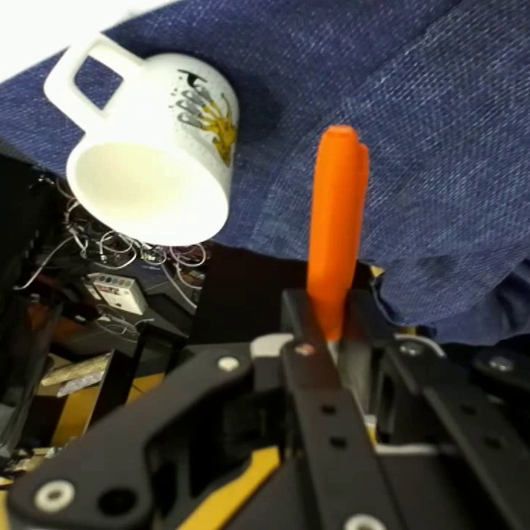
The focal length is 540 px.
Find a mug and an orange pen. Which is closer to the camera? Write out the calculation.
Mug: pixel (149, 166), depth ≈ 29.9 cm
Orange pen: pixel (341, 170), depth ≈ 14.6 cm
Depths: 14.6 < 29.9
Answer: orange pen
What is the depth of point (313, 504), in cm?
7.5
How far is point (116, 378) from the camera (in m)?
2.939
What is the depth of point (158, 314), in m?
2.363
